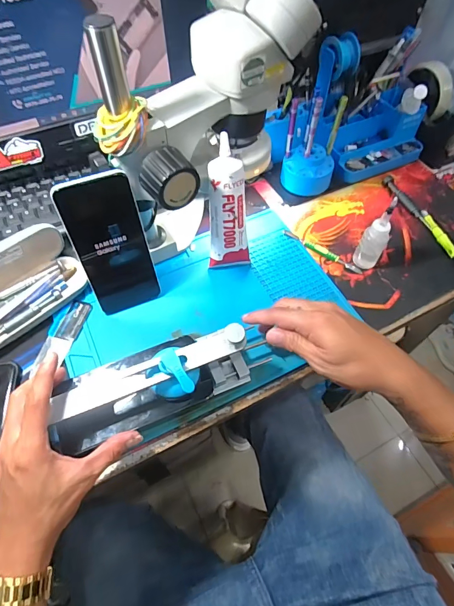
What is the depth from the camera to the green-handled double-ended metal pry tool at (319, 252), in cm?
51.3
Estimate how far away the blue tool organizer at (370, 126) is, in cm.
55.3
